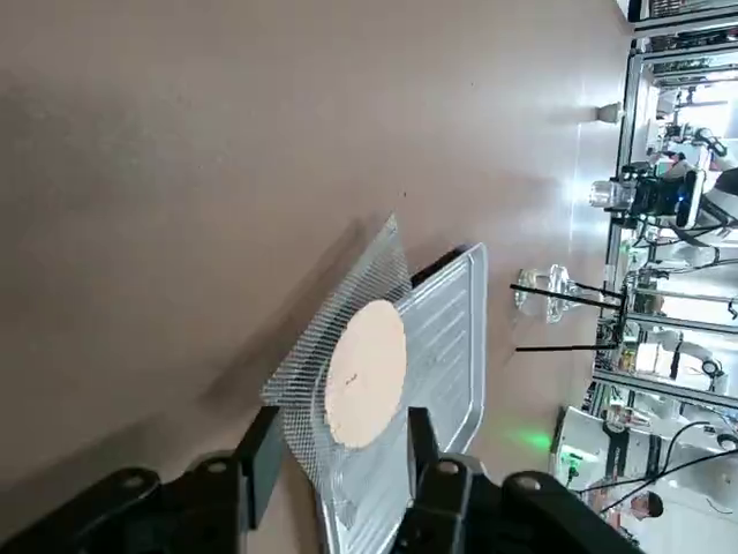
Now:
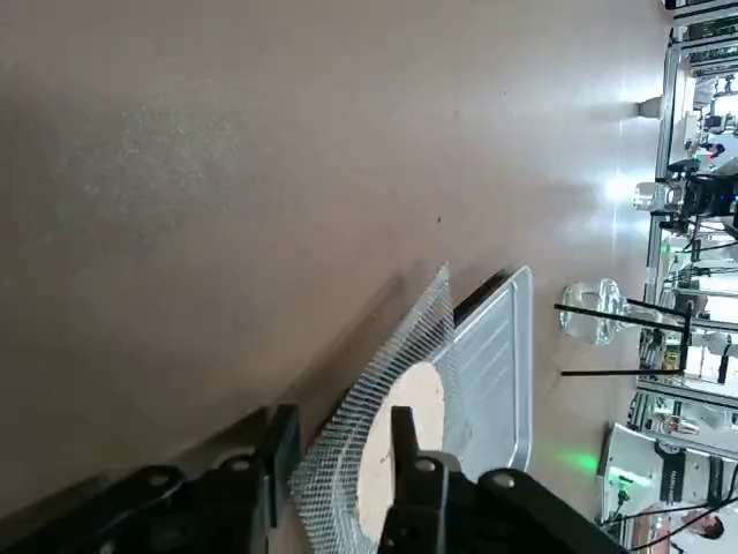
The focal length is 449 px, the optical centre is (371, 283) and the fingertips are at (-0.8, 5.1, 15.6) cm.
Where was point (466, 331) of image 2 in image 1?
[425, 293]
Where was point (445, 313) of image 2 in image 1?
[398, 257]
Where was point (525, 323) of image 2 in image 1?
[480, 295]
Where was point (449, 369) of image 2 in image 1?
[409, 323]
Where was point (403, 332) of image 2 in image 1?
[359, 271]
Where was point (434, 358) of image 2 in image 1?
[392, 302]
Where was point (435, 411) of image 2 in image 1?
[396, 346]
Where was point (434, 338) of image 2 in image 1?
[389, 279]
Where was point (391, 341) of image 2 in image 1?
[348, 277]
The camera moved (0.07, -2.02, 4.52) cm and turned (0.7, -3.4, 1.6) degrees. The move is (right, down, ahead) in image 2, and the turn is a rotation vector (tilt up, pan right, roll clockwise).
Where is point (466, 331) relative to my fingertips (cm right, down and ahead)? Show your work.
Match in image 1: (425, 293)
Lens distortion: small
Without the rotation = (425, 293) rotated by (-0.7, 3.4, -1.6) degrees = (453, 297)
Disparity in y = 297 - 331 = -34 px
Pixels from centre = 297 - 283 = 14 px
Depth = (focal length * move down - pixels from centre * move ahead) / disparity = (449 * (-2.02) - 14 * 4.52) / (-34) = (-906.98 - 63.28) / (-34) = -970.26 / (-34) = 28.5 cm
Right of the camera = (x - centre x) * depth / focal length = (466 - 371) * 28.5 / 449 = 6.0 cm
Down from the camera = (y - centre y) * depth / focal length = (331 - 283) * 28.5 / 449 = 3.0 cm
Offset = (right, down, depth) - fingertips = (6.0, 3.0, 28.5) - (-0.8, 5.1, 15.6) = (6.8, -2.1, 12.9) cm
Is that point where the fingertips would close? no
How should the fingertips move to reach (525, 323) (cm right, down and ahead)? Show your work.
Match in image 1: (480, 295)
Lens distortion: small
Without the rotation = (480, 295) rotated by (-0.7, 3.4, -1.6) degrees = (509, 297)
Disparity in y = 297 - 323 = -26 px
Pixels from centre = 297 - 283 = 14 px
Depth = (focal length * move down - pixels from centre * move ahead) / disparity = (449 * (-2.02) - 14 * 4.52) / (-26) = (-906.98 - 63.28) / (-26) = -970.26 / (-26) = 37.3 cm
Right of the camera = (x - centre x) * depth / focal length = (525 - 371) * 37.3 / 449 = 12.8 cm
Down from the camera = (y - centre y) * depth / focal length = (323 - 283) * 37.3 / 449 = 3.3 cm
Offset = (right, down, depth) - fingertips = (12.8, 3.3, 37.3) - (-0.8, 5.1, 15.6) = (13.6, -1.8, 21.7) cm
Is that point where the fingertips would close? no
